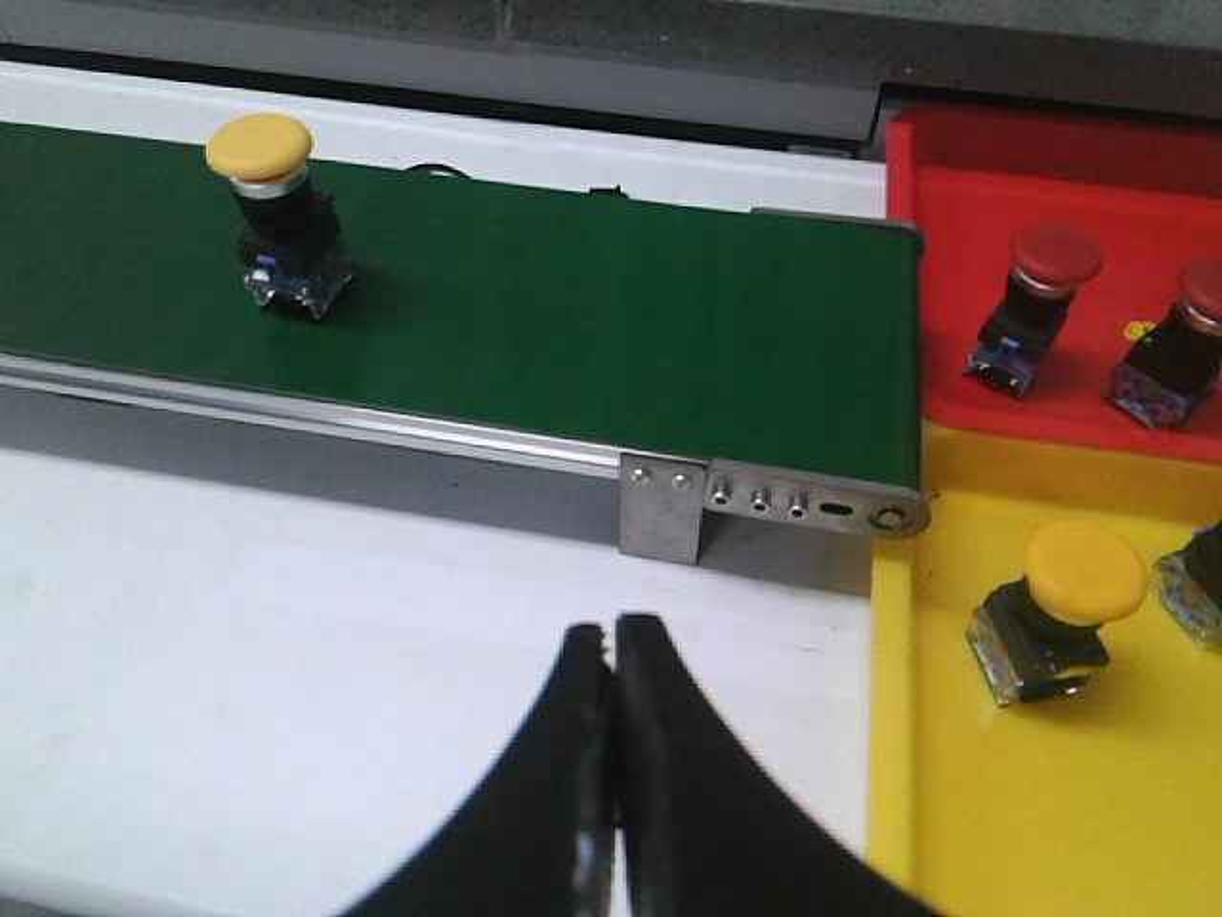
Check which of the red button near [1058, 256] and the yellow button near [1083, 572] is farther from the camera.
The red button
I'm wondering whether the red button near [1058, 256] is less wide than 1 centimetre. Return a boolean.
False
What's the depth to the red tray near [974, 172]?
56.4 centimetres
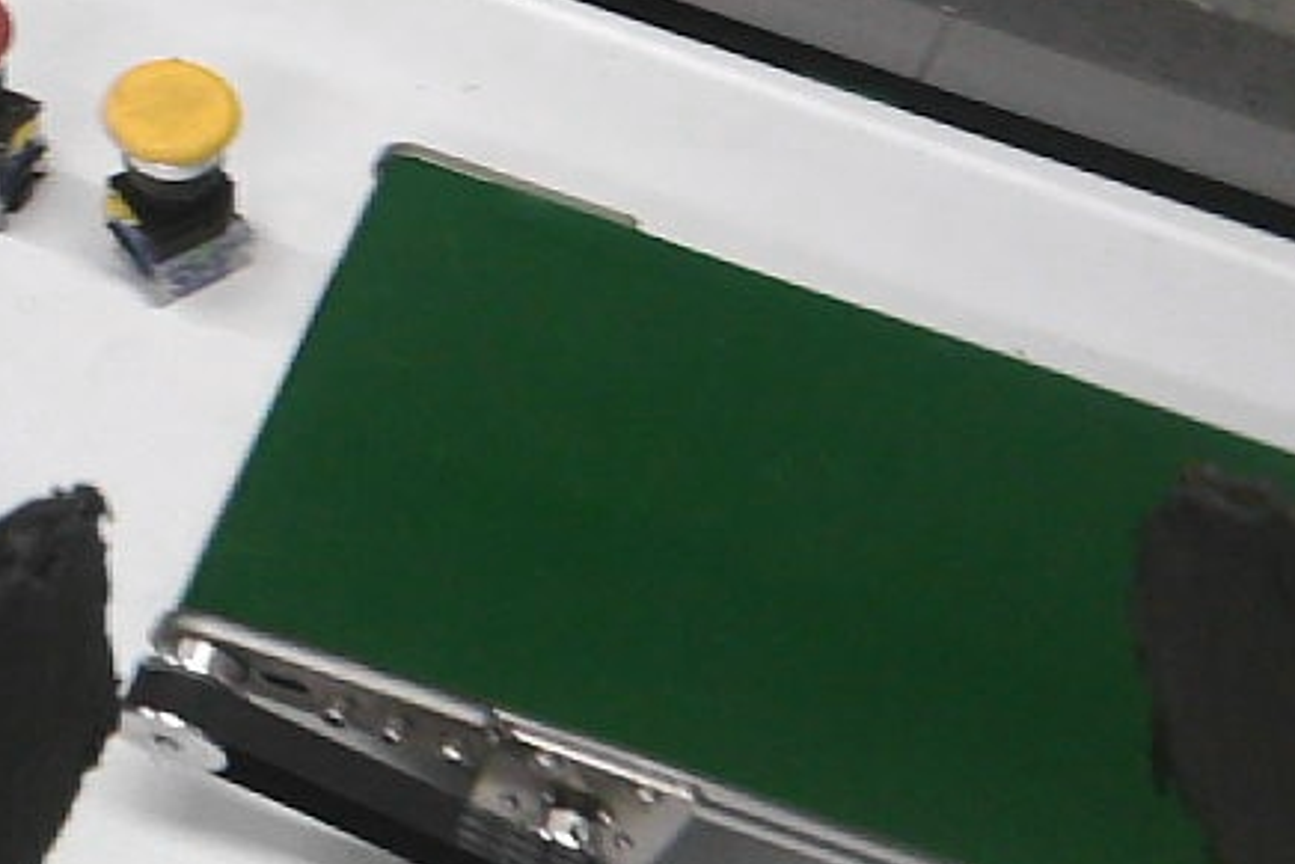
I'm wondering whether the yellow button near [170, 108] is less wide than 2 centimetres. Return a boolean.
False
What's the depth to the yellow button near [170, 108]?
41.8 centimetres
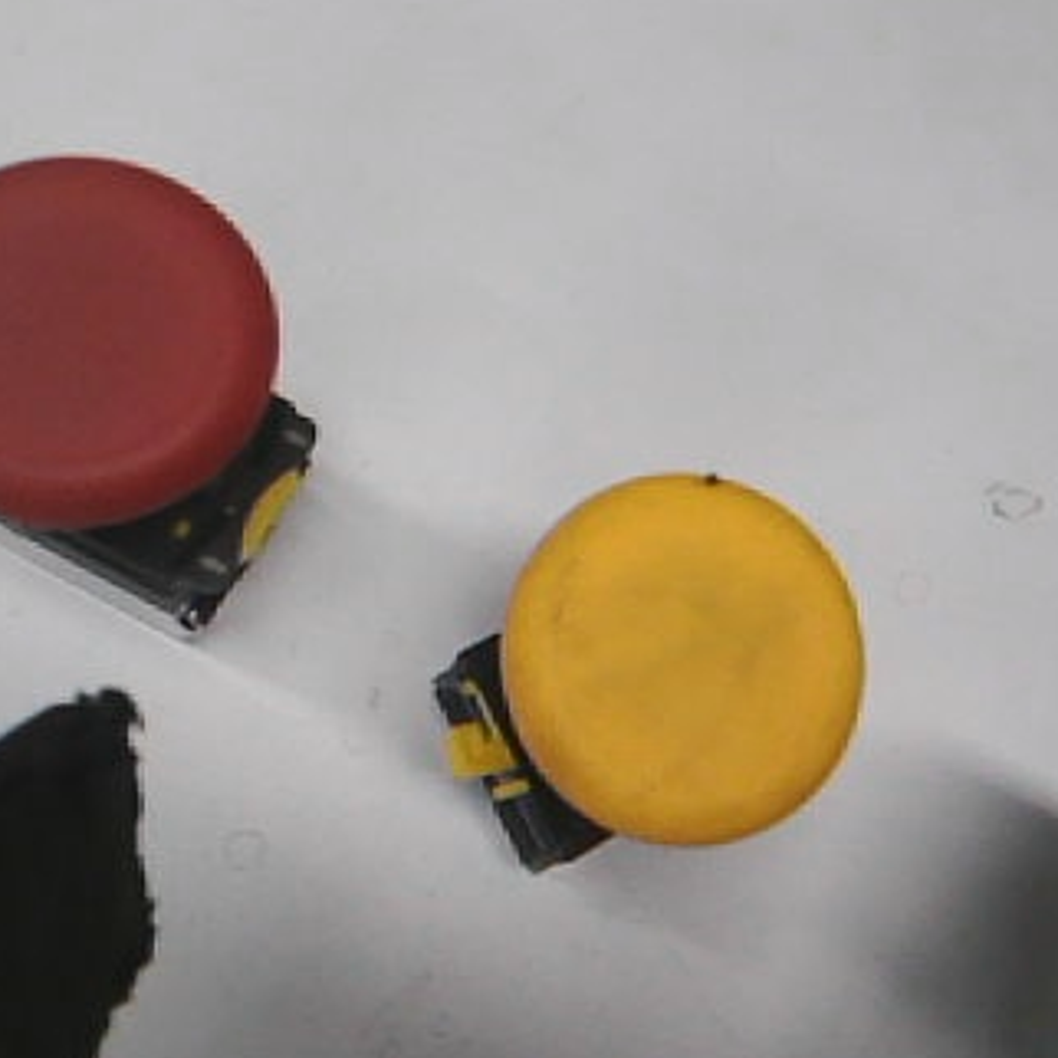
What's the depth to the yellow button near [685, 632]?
16.5 centimetres
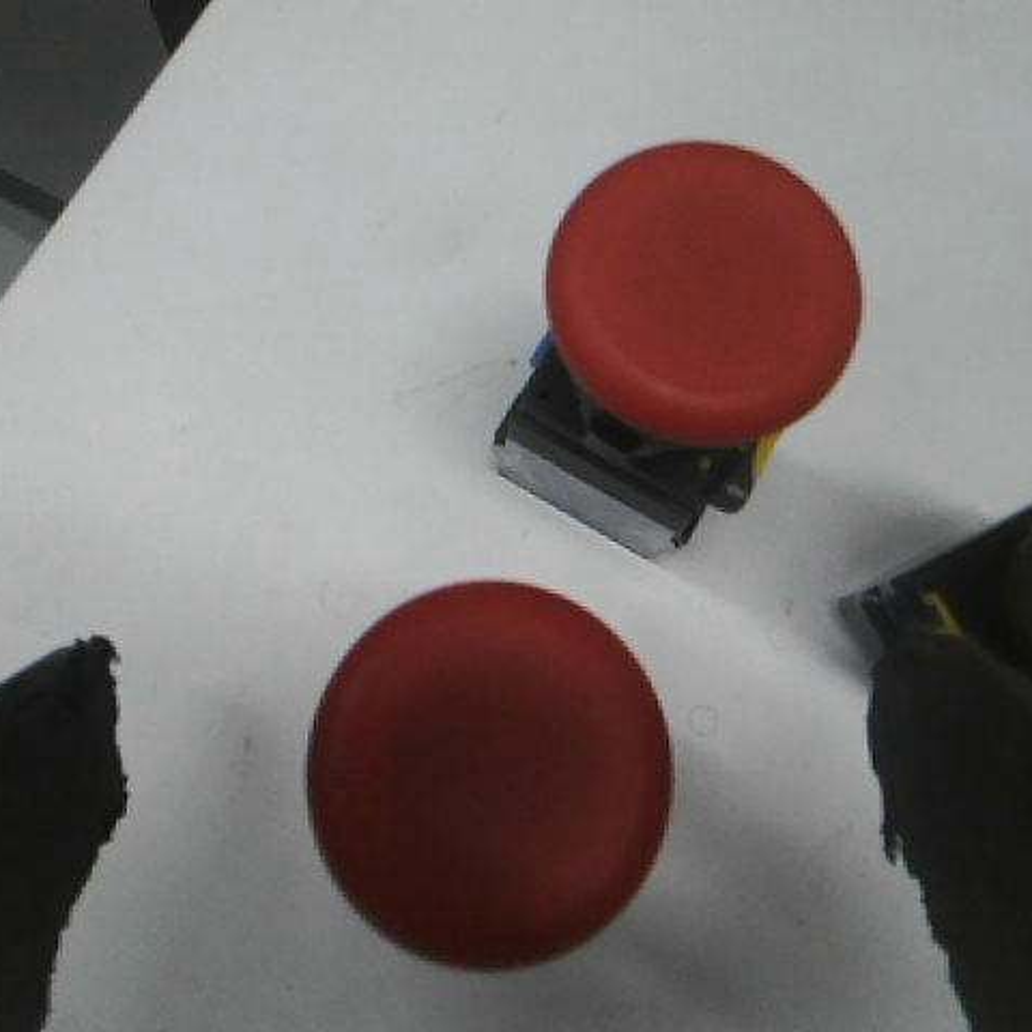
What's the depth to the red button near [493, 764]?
10.9 centimetres
